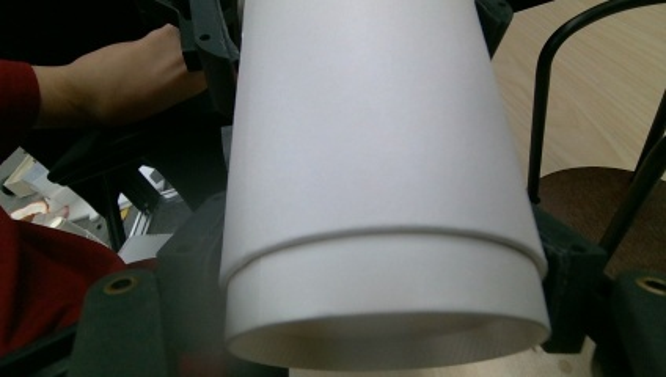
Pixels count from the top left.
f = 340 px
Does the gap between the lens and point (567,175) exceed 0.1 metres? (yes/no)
yes
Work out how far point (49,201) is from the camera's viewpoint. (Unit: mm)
It's 1719 millimetres away.
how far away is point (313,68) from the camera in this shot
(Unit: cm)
6.7 centimetres.
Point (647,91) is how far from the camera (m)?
Approximately 0.285 metres.
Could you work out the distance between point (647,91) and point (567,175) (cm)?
It comes to 13.2 centimetres.
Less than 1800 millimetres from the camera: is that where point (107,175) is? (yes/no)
yes
